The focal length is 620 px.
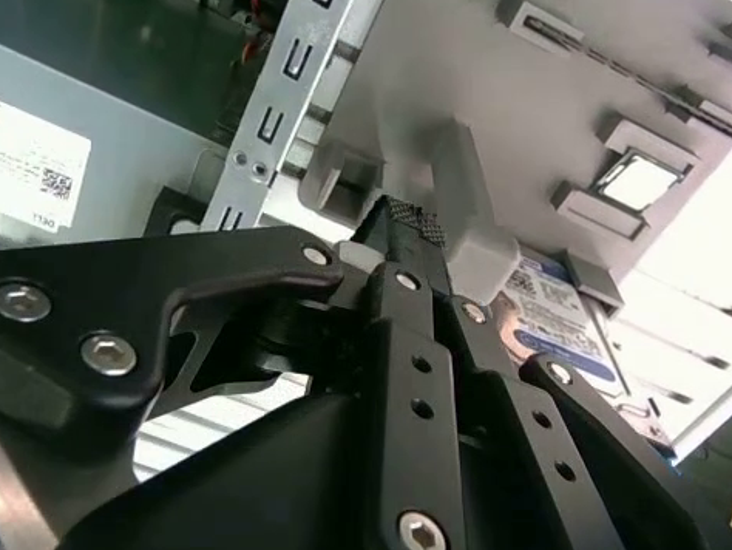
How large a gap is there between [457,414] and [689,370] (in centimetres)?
41.7

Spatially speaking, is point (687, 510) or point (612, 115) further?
point (612, 115)

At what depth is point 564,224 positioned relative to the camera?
0.384 m

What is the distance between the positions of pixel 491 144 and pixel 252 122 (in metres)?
0.205

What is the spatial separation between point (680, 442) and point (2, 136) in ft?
1.675

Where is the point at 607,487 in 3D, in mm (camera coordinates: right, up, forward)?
(40, -35, 102)

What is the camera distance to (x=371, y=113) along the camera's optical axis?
354 millimetres

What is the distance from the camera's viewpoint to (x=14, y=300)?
0.072 meters

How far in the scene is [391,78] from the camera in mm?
342

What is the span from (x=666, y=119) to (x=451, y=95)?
0.123 metres

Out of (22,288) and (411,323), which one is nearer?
(22,288)

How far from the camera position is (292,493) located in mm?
70

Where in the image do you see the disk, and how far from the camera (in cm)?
(559, 319), 32.8 cm

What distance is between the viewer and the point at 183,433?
1.653ft

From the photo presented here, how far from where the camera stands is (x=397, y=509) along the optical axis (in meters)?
0.065

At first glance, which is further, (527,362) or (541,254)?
(541,254)

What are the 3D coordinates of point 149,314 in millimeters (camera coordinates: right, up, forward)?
(-29, -5, 80)

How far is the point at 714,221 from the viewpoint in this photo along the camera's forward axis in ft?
1.278
